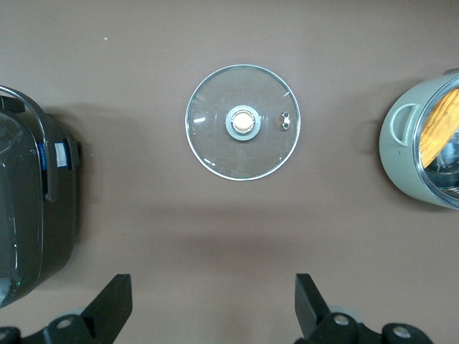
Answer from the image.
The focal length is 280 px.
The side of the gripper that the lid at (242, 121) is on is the right.
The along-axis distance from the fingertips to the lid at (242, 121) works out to 0.403 m.
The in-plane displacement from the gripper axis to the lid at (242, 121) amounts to 0.031 m to the right and 0.134 m up.
